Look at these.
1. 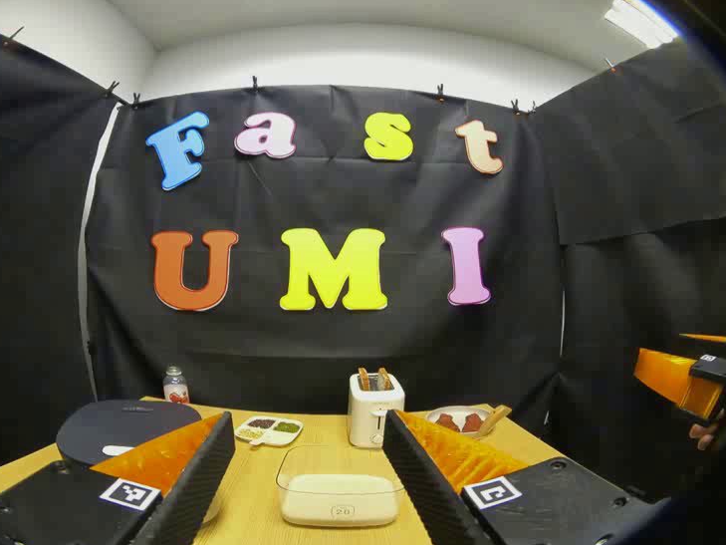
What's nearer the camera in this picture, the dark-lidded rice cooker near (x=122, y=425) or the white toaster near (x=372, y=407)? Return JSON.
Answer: {"estimate": "dark-lidded rice cooker"}
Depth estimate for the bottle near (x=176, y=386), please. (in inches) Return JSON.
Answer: {"estimate_in": 25.0}
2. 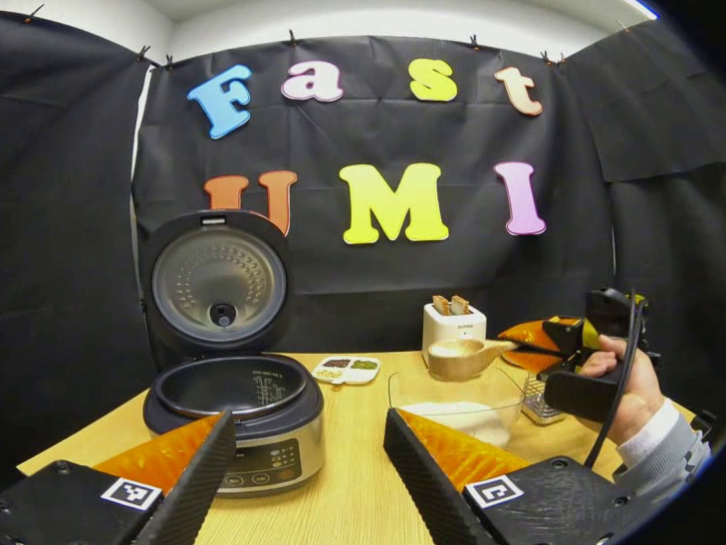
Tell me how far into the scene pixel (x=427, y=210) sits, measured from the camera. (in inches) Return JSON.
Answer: {"estimate_in": 38.3}
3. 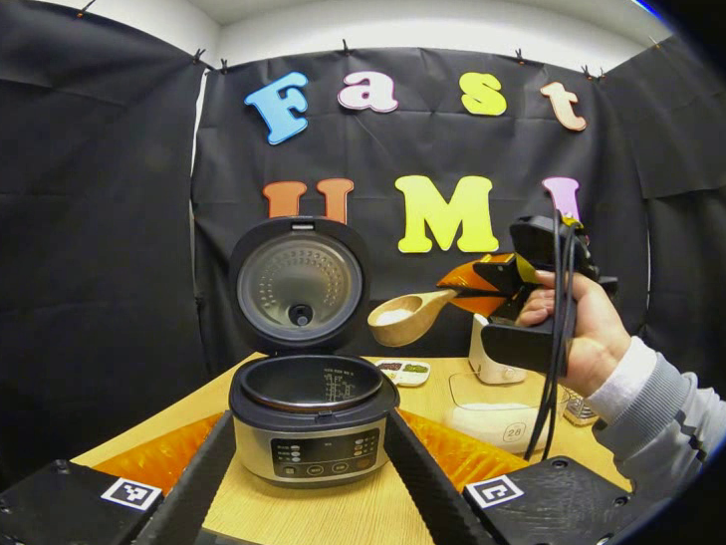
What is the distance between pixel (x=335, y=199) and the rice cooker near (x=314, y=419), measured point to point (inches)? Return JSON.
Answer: {"estimate_in": 33.3}
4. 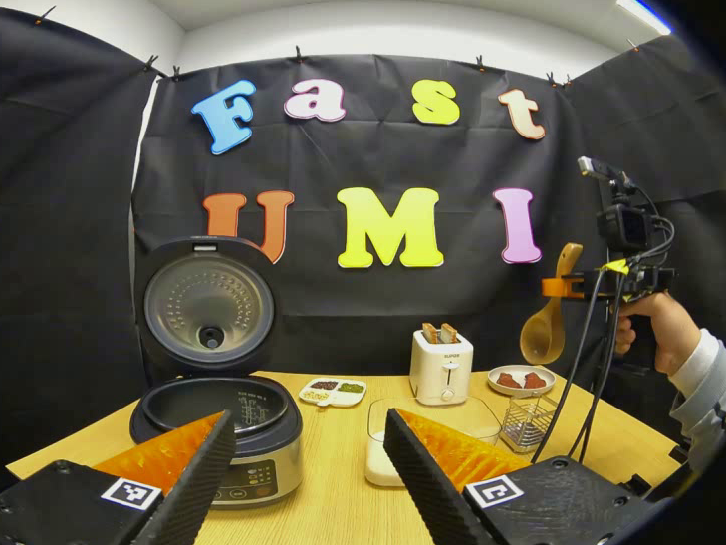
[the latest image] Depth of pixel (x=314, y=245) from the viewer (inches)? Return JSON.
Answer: {"estimate_in": 38.4}
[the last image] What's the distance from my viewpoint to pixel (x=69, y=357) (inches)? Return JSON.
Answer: {"estimate_in": 24.3}
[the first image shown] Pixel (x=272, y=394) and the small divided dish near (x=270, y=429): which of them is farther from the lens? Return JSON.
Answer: {"estimate": "pixel (x=272, y=394)"}
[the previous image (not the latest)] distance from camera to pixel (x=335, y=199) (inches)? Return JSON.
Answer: {"estimate_in": 40.2}
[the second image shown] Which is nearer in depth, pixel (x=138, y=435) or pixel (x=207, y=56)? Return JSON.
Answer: {"estimate": "pixel (x=138, y=435)"}
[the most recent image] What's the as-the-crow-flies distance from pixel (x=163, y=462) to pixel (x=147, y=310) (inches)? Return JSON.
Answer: {"estimate_in": 15.0}
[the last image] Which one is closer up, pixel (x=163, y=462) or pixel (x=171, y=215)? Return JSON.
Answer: {"estimate": "pixel (x=163, y=462)"}
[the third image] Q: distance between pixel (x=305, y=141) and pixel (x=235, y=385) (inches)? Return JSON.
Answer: {"estimate_in": 37.6}
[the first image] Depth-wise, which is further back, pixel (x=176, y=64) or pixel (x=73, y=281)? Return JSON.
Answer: {"estimate": "pixel (x=176, y=64)"}
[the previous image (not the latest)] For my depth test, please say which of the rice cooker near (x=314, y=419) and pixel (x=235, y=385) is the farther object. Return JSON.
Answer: {"estimate": "pixel (x=235, y=385)"}
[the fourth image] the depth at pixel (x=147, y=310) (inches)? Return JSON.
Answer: {"estimate_in": 14.8}
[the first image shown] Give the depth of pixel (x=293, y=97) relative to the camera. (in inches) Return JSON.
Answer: {"estimate_in": 40.0}
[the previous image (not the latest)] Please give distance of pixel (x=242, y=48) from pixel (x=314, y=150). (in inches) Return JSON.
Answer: {"estimate_in": 31.8}
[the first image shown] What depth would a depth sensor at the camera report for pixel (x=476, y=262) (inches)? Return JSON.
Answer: {"estimate_in": 40.0}
